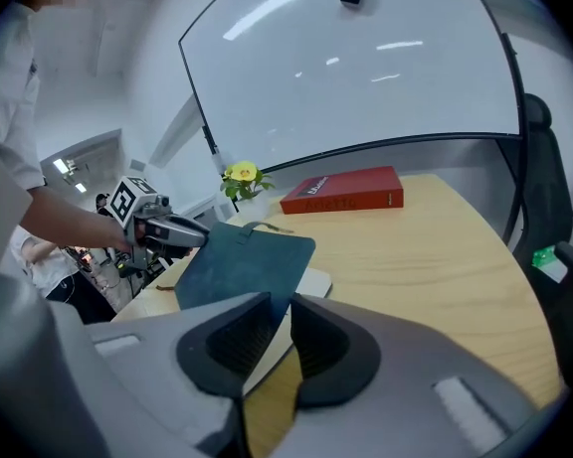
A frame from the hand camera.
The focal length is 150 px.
Input: nearer the camera? pixel (377,208) or pixel (264,211)
Reply in plain English.
Output: Between pixel (264,211) and pixel (377,208), the nearer to the camera turns out to be pixel (377,208).
Input: Under 10 cm from the camera, pixel (409,246)? (yes/no)
Output: no
Input: Find the depth of pixel (214,195). Reply in plain English.
Output: Relative to the camera, pixel (214,195) sits at a depth of 118.3 cm.
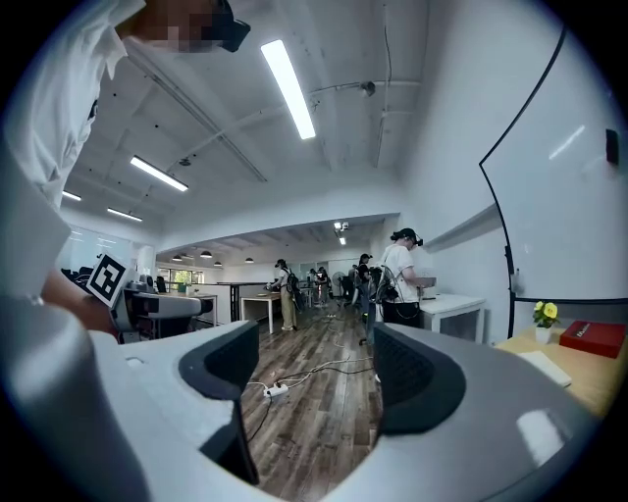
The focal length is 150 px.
Input: nearer the camera? pixel (295,169) or pixel (402,161)
Reply in plain English.
Output: Between pixel (402,161) and pixel (295,169), the nearer to the camera turns out to be pixel (402,161).
Input: Under 200 cm from the camera, pixel (249,202)? (yes/no)
Output: no
Input: Find the depth of pixel (241,138). Reply in plain English.
Output: Relative to the camera, pixel (241,138) sits at a depth of 216.6 cm.
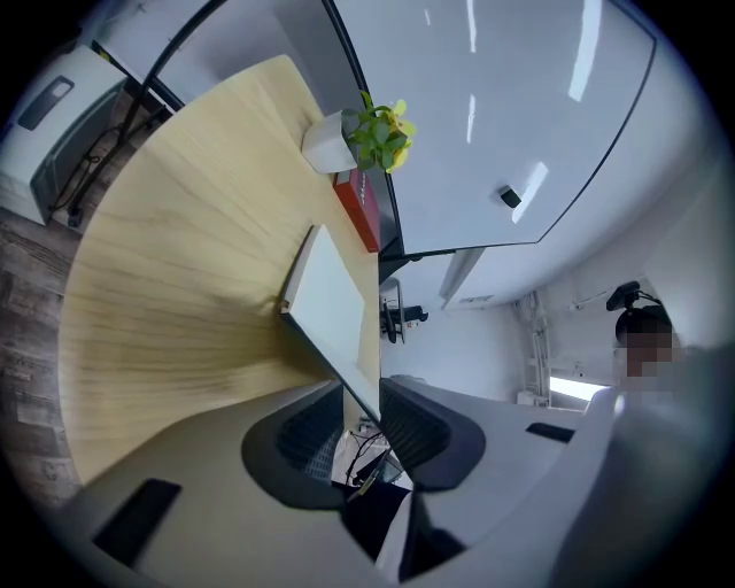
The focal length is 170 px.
Input: nearer the camera? pixel (443,332) or pixel (461,229)
Reply in plain English.
Output: Between pixel (461,229) and pixel (443,332), the nearer to the camera turns out to be pixel (461,229).
Input: Under 200 cm from the camera, pixel (512,315)? (yes/no)
Output: no
Input: Find the depth of pixel (466,279). Reply in plain English.
Output: Relative to the camera, pixel (466,279) sits at a depth of 173.3 cm.
